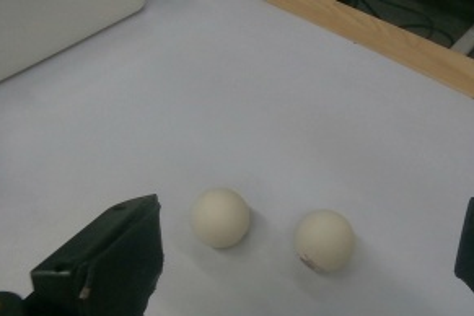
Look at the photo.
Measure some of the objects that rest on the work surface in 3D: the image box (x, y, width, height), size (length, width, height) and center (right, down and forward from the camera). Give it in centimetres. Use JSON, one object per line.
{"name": "white ball", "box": [295, 210, 60, 62], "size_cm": [3.5, 3.4, 3.8], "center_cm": [5.4, 5.9, 22.1]}
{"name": "white ball", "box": [191, 189, 60, 60], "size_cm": [3.6, 3.3, 3.8], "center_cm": [-1.0, 4.6, 23.5]}

